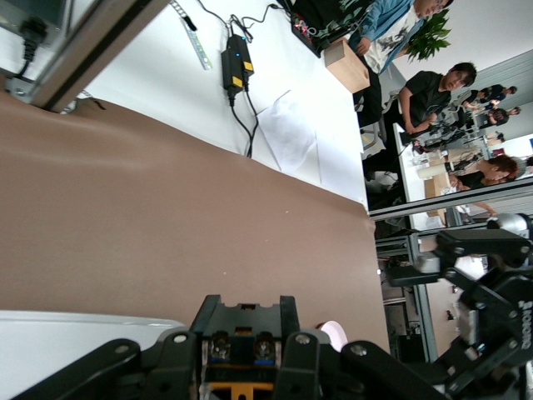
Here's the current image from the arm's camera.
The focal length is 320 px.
The camera is separated from the box located at (343,62) by 4.4 ft.
The width of the box located at (343,62) is 0.4 ft.
